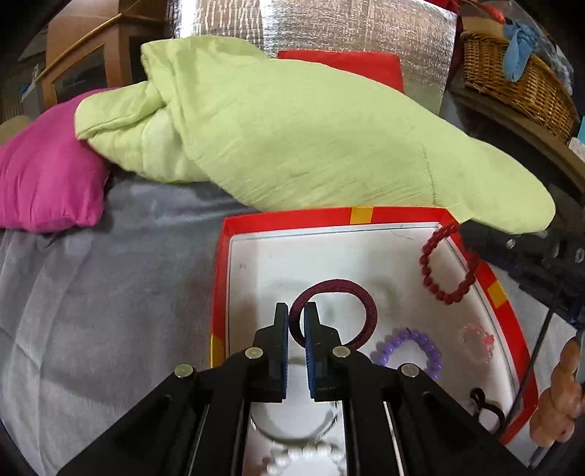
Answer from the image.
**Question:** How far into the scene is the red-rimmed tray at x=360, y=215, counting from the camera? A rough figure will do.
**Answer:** Maybe 9 in.

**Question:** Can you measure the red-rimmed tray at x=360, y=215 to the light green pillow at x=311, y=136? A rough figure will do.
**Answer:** Estimated: 4 in.

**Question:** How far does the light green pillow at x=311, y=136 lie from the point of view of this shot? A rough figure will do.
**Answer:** The depth is 7 in.

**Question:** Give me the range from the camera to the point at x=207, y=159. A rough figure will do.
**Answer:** Its depth is about 7 in.

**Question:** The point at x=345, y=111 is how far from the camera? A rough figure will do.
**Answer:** Around 7 in.

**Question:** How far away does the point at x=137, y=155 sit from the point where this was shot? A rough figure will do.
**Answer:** Looks like 7 in.

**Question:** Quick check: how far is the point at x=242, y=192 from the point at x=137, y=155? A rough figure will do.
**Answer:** Around 5 in.

